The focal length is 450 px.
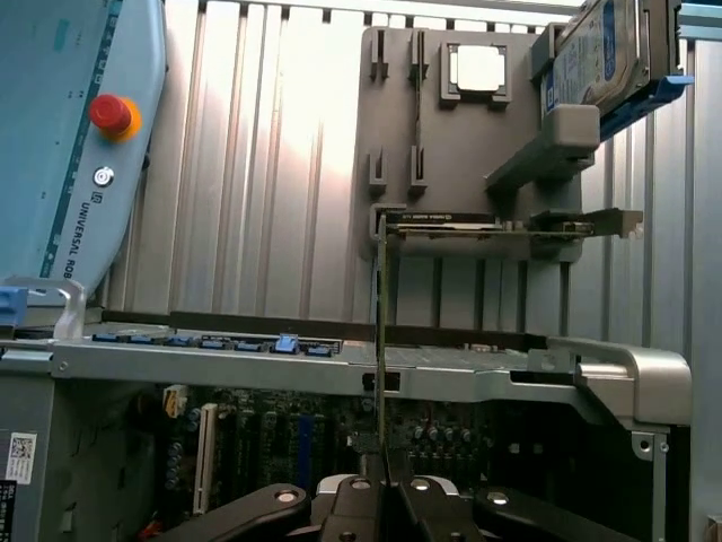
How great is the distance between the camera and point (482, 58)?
0.40m

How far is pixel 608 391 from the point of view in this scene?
241 mm

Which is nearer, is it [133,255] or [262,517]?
[262,517]

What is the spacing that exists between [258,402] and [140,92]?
0.28m

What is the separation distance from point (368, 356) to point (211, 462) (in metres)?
0.19

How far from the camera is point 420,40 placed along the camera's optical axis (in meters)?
0.39

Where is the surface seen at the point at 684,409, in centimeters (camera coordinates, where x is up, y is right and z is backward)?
(-7.2, 17.6, -23.8)

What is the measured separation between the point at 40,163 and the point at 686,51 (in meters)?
0.61

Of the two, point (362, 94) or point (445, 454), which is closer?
point (445, 454)

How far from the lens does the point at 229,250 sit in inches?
15.93

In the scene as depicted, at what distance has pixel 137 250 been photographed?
40.2 centimetres

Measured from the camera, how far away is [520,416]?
15.05 inches

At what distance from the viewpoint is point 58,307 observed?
12.98 inches

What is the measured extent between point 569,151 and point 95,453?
1.171 feet

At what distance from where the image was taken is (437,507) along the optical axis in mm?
87

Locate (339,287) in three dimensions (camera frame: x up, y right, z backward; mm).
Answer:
(-10, -19, -406)

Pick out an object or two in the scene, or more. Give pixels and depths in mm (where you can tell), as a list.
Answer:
- ram [382,340]
- flat card [496,226]: 331 mm

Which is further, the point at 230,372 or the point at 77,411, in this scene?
the point at 77,411
